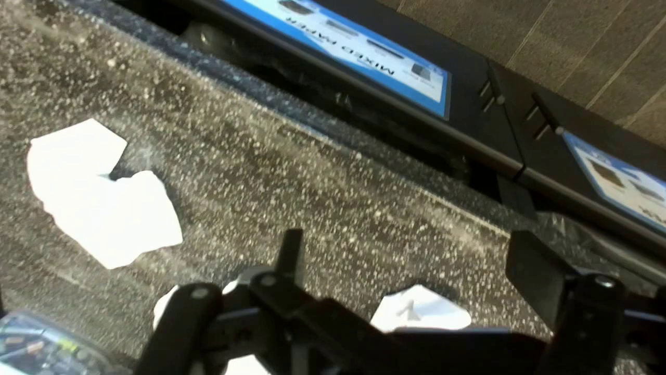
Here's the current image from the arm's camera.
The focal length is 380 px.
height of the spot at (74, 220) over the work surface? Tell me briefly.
The spot at (74, 220) is 2.4cm above the work surface.

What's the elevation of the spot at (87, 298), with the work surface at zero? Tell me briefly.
Measured up from the work surface, the spot at (87, 298) is at 0.0cm.

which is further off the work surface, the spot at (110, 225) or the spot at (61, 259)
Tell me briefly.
Of the spot at (110, 225) and the spot at (61, 259), the spot at (110, 225) is higher.

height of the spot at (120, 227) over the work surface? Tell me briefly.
Relative to the work surface, the height of the spot at (120, 227) is 2.5cm.

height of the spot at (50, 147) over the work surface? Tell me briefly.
Relative to the work surface, the height of the spot at (50, 147) is 1.9cm.

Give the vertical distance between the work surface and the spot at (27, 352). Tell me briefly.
The spot at (27, 352) is 3.8cm above the work surface.

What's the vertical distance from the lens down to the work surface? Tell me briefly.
The camera is 21.6cm above the work surface.

